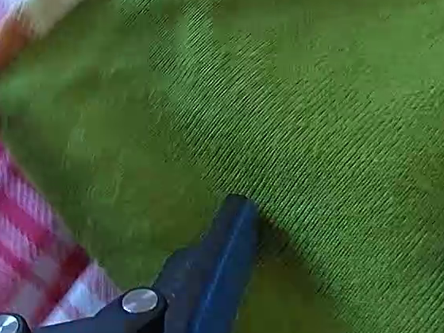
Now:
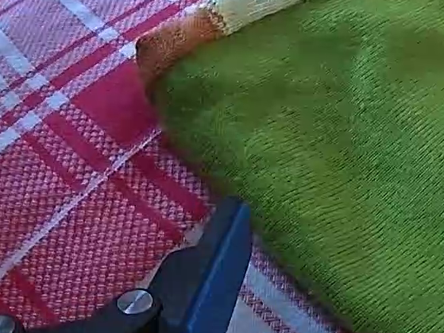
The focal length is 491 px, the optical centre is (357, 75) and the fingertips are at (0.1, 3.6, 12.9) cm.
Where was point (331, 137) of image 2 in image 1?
[159, 127]
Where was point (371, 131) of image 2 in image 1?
[204, 110]
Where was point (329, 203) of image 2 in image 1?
[161, 211]
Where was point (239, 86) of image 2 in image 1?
[55, 94]
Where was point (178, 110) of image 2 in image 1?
[5, 134]
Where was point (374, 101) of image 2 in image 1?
[203, 72]
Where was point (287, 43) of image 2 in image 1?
[102, 30]
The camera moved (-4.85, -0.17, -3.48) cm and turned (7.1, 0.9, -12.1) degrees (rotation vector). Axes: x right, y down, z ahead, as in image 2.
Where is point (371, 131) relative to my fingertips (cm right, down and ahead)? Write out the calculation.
Same point in image 1: (204, 110)
Lens distortion: small
Without the rotation = (204, 110) rotated by (-7.1, -0.9, 12.1) degrees = (183, 137)
Parallax in x = 183 - 371 = -188 px
Pixels from centre = 183 - 357 = -174 px
Depth = (focal length * move right - pixels from centre * move ahead) / parallax = (491 * (-4.85) - (-174) * (-3.48)) / (-188) = (-2381.35 - 605.52) / (-188) = -2986.87 / (-188) = 15.9 cm
Right of the camera = (x - centre x) * depth / focal length = (371 - 357) * 15.9 / 491 = 0.5 cm
Down from the camera = (y - centre y) * depth / focal length = (131 - 75) * 15.9 / 491 = 1.8 cm
From the fingertips = (right, down, depth) - fingertips = (0.5, 1.8, 15.9) - (0.1, 3.6, 12.9) = (0.4, -1.8, 3.0) cm
Is that point where the fingertips would close? no
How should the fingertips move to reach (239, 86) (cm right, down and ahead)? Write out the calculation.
Same point in image 1: (55, 94)
Lens distortion: too large to triangulate
Depth by eye ≈ 15.0 cm
Right of the camera = (x - centre x) * depth / focal length = (239 - 357) * 15.0 / 491 = -3.6 cm
Down from the camera = (y - centre y) * depth / focal length = (86 - 75) * 15.0 / 491 = 0.3 cm
From the fingertips = (right, down, depth) - fingertips = (-3.6, 0.3, 15.0) - (0.1, 3.6, 12.9) = (-3.7, -3.3, 2.1) cm
Is that point where the fingertips would close? no
